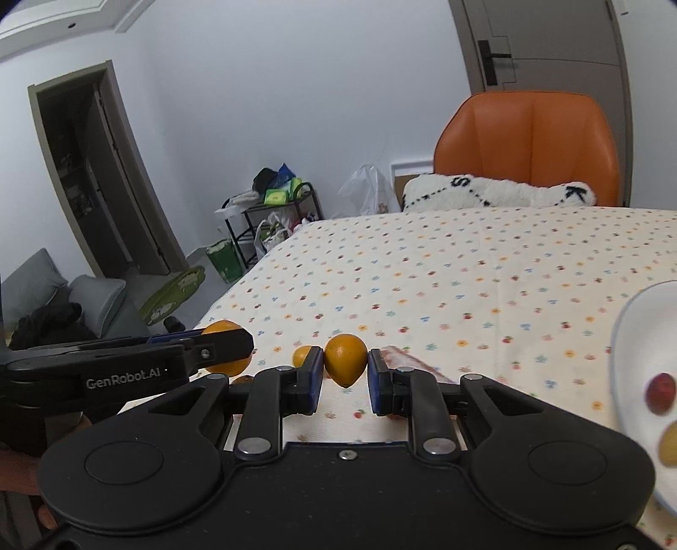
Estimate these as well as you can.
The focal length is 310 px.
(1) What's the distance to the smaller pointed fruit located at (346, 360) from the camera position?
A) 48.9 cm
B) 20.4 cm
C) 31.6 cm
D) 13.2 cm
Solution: D) 13.2 cm
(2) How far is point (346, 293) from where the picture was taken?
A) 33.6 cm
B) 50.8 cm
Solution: A) 33.6 cm
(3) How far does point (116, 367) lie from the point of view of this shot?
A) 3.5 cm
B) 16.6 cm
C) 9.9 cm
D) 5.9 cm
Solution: C) 9.9 cm
